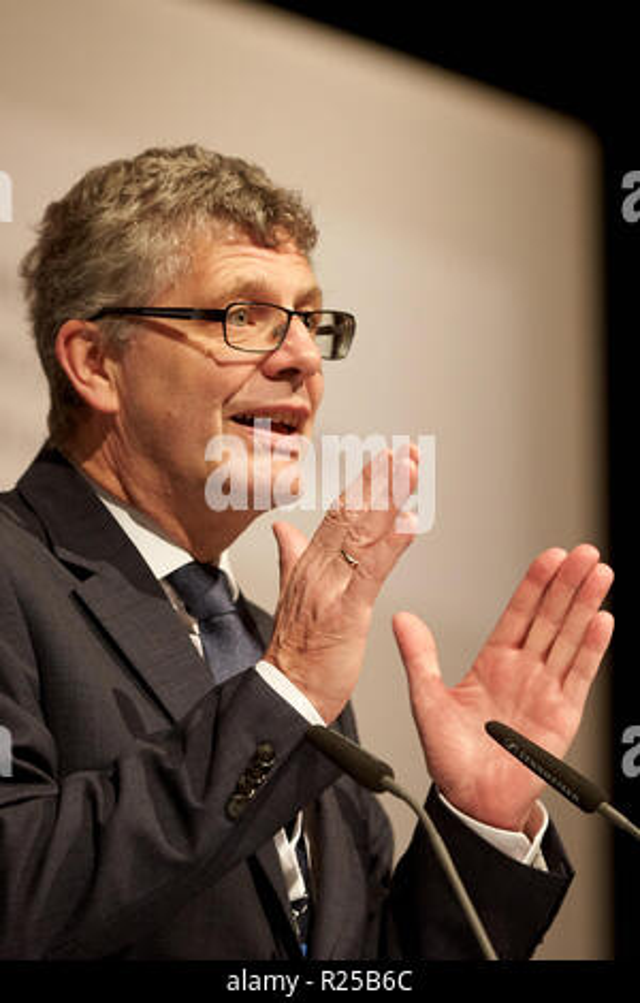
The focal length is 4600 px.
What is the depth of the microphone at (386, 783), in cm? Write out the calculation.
Opposite edges: (311, 726), (497, 955)
True size parallel to the image plane: about 17.5 cm
Size in pixels = sqrt((497 - 311)^2 + (955 - 726)^2) = 295 px
Distance = focal length * true size / size in pixels = 4600 * 17.5 / 295 = 272.9 cm
